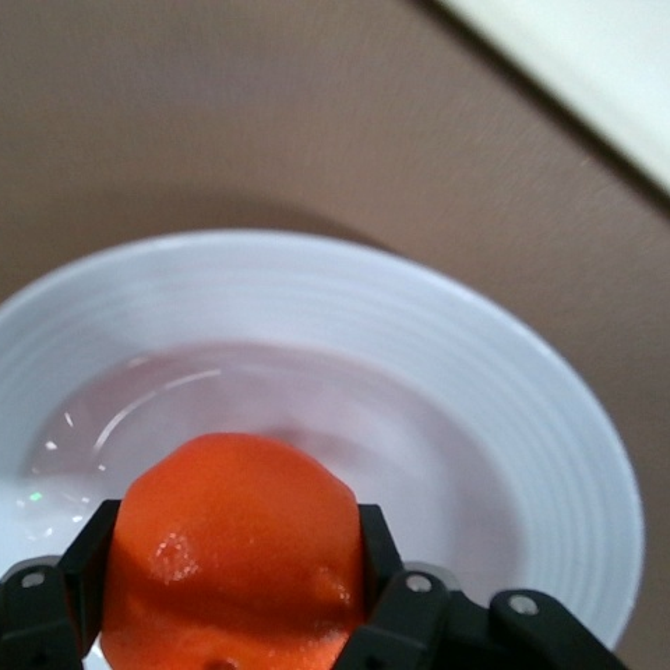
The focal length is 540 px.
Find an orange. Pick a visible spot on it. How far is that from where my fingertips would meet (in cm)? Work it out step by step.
Where the fingertips would meet: at (241, 545), depth ≈ 16.4 cm
Orange: at (235, 566), depth ≈ 11.9 cm
Ahead = object depth - fingertip depth = 11.9 - 16.4 = -4.5 cm
Right of the fingertips ≈ 0.2 cm
Down from the fingertips ≈ -1.3 cm
Distance = sqrt(ahead^2 + right^2 + down^2) = sqrt((-4.5)^2 + 0.2^2 + (-1.3)^2) = 4.7 cm
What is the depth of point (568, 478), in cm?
15.2
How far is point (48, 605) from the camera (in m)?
0.10
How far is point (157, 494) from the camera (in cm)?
13.2
